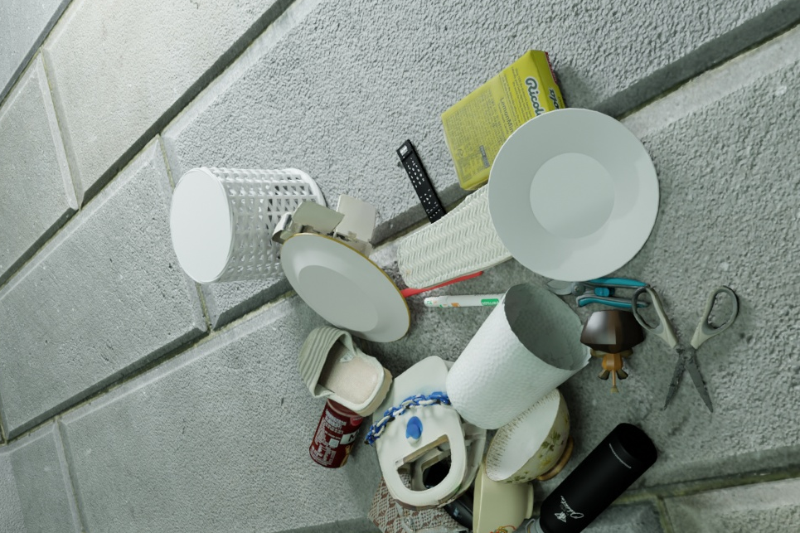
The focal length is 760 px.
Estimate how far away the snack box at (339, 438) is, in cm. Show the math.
Edges: (346, 408), (321, 466)
Real size ≈ 10.5 cm
Apparent size = √((346 − 321)² + (466 − 408)²) = 63 px
Depth = focal length × real size ÷ apparent size = 760 × 10.5 ÷ 63 = 126.7 cm
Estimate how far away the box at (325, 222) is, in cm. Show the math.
Edges: (279, 219), (373, 232)
Real size ≈ 14.3 cm
Apparent size = √((373 − 279)² + (232 − 219)²) = 95 px
Depth = focal length × real size ÷ apparent size = 760 × 14.3 ÷ 95 = 114.4 cm
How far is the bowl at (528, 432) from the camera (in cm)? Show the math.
Edges: (486, 474), (569, 414)
Real size ≈ 13.3 cm
Apparent size = √((569 − 486)² + (474 − 414)²) = 102 px
Depth = focal length × real size ÷ apparent size = 760 × 13.3 ÷ 102 = 99.1 cm
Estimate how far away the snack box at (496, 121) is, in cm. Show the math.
Edges: (451, 156), (558, 80)
Real size ≈ 17.2 cm
Apparent size = √((558 − 451)² + (156 − 80)²) = 131 px
Depth = focal length × real size ÷ apparent size = 760 × 17.2 ÷ 131 = 99.8 cm
